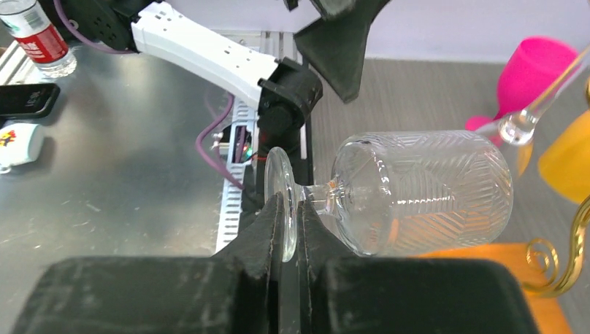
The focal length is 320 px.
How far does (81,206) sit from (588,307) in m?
0.70

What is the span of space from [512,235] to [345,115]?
32.1cm

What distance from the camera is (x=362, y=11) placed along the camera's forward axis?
0.829 ft

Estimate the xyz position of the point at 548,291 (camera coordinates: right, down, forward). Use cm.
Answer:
(31.6, 15.5, 38.4)

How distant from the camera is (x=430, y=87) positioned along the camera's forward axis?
627 millimetres

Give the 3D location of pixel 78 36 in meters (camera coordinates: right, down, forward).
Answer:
(-0.299, -0.181, 0.436)

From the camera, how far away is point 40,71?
57.7cm

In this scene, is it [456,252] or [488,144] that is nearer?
[488,144]

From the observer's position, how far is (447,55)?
0.69m

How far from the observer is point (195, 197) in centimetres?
46.5

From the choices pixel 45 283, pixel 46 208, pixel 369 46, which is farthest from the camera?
pixel 369 46

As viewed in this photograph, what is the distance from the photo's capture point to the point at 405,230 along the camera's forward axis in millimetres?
140

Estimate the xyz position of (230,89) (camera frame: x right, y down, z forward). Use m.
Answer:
(-0.087, -0.104, 0.426)

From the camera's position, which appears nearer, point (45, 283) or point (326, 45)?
point (45, 283)

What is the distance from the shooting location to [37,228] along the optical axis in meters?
0.43

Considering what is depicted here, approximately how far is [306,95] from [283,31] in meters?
0.36

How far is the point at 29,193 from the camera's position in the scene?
45.6cm

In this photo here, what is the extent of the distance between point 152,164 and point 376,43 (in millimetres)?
549

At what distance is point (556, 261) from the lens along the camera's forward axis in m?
0.43

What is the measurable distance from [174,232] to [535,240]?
0.52 m

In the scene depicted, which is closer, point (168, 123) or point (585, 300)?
point (585, 300)

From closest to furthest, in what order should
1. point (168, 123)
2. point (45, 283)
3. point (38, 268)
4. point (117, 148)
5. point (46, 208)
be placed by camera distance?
point (45, 283) → point (38, 268) → point (46, 208) → point (117, 148) → point (168, 123)

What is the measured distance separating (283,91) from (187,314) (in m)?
0.38
